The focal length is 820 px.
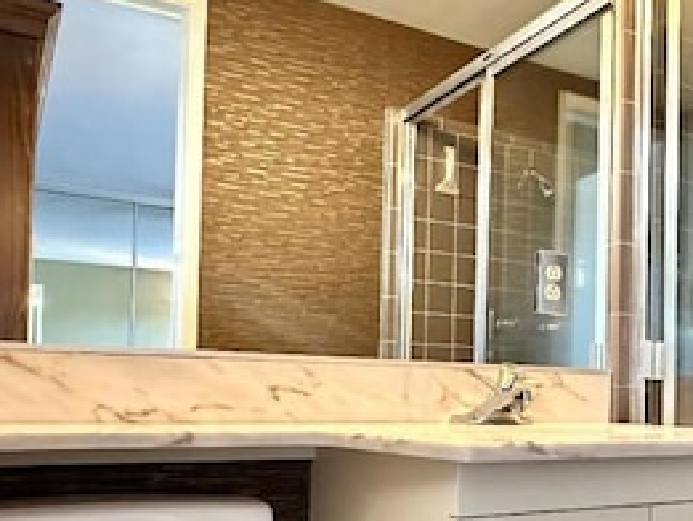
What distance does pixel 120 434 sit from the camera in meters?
1.01

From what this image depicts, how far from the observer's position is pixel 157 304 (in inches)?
54.3

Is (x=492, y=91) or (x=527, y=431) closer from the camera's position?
(x=527, y=431)

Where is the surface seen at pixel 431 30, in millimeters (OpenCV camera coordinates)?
(179, -445, 1674)

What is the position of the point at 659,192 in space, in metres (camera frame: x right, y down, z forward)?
(0.70, -0.15, 1.75)

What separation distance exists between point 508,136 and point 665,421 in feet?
2.28

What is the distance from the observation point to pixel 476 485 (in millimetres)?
944

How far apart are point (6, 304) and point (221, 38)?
1.87 ft

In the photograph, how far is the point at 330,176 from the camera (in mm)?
1523

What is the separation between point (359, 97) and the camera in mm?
1578

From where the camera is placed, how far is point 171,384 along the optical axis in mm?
1357

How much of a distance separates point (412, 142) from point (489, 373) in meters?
0.47

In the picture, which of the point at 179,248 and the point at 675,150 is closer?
the point at 179,248

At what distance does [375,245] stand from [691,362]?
0.72 metres

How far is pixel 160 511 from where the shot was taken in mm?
1099

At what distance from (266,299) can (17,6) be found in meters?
0.58

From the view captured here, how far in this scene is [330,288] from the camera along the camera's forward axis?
4.86 feet

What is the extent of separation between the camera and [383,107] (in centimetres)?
159

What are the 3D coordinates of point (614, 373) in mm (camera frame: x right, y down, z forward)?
(582, 241, 1683)

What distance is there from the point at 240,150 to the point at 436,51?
458mm

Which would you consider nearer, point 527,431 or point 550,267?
point 527,431
